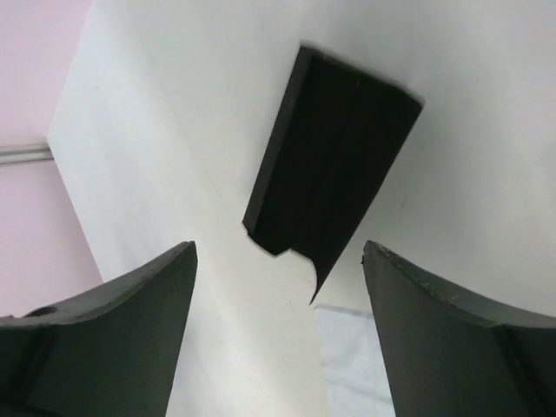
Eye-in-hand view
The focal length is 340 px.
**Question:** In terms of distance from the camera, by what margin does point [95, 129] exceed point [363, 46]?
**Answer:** approx. 30.2 centimetres

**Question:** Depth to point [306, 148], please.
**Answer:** approx. 25.2 centimetres

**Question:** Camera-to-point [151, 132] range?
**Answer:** approx. 43.2 centimetres

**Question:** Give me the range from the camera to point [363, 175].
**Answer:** approx. 24.3 centimetres

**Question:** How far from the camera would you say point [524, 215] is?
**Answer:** approx. 19.5 centimetres

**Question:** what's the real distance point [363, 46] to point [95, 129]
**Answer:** approx. 46.5 centimetres

